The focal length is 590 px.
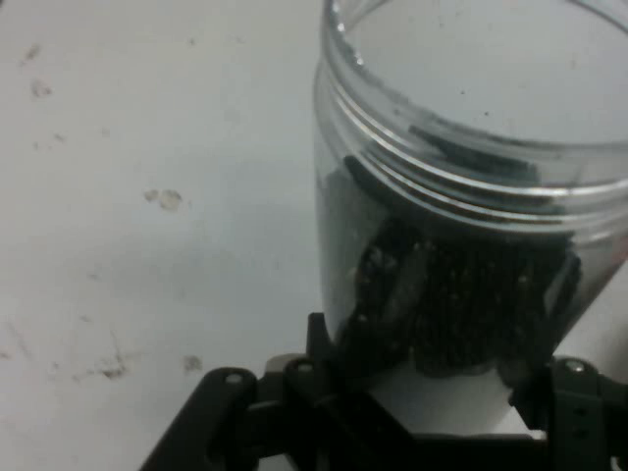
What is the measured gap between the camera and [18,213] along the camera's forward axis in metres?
0.334

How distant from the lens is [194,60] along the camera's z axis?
388mm

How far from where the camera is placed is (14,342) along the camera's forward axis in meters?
0.291

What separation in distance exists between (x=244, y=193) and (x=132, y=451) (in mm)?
144

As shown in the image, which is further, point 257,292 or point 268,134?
point 268,134

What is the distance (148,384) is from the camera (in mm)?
275

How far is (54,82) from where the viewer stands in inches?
15.25

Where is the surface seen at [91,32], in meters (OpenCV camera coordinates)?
(-0.150, -0.137, 0.404)

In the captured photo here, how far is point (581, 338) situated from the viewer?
10.63 inches

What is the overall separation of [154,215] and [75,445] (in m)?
0.124

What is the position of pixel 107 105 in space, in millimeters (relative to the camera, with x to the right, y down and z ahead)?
(-130, -81, 374)

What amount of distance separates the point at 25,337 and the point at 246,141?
6.24 inches

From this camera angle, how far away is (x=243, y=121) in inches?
14.28

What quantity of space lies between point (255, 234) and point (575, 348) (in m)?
0.165

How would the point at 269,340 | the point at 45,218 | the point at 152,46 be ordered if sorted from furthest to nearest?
the point at 152,46
the point at 45,218
the point at 269,340

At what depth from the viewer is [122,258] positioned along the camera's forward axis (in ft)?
1.032

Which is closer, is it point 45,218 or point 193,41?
point 45,218

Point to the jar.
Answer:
[462, 246]
